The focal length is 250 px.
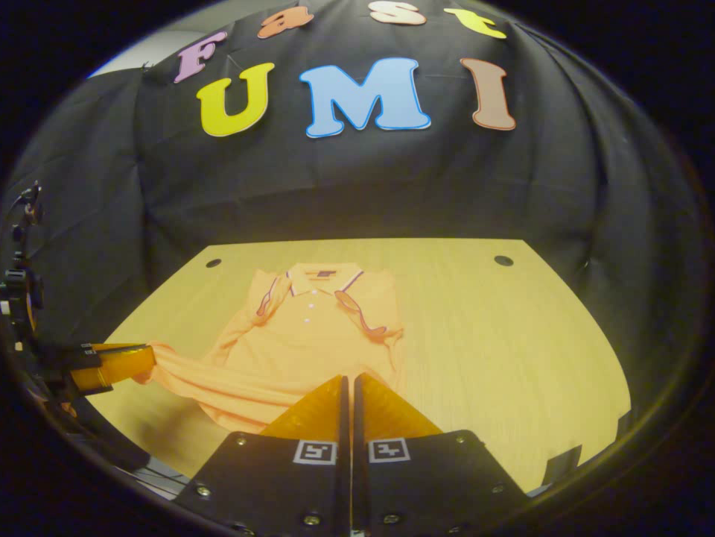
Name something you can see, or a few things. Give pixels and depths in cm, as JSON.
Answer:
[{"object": "table", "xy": [512, 343], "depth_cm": 31.1}, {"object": "shirt", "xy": [310, 328], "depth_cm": 38.7}]

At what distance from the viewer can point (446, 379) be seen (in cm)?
27.8

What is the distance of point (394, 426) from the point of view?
82 mm

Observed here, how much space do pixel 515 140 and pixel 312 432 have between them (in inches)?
31.61

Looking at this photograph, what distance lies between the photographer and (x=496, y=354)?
299 millimetres

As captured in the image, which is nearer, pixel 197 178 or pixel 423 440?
pixel 423 440

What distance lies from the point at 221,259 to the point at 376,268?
0.477 m

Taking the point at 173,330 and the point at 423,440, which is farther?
the point at 173,330

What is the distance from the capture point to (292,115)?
539mm

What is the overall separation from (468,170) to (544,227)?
1.115ft

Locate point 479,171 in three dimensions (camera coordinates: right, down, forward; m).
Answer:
(0.347, -0.311, 0.559)

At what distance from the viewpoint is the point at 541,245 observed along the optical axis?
624mm

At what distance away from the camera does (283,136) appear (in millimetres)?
578

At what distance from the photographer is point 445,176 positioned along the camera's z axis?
585 mm

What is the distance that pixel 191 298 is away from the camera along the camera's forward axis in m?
0.476

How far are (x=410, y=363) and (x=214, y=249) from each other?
75.7cm

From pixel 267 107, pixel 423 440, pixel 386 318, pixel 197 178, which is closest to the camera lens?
pixel 423 440

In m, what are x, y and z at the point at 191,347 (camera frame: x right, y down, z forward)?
(-0.305, 0.165, 0.337)
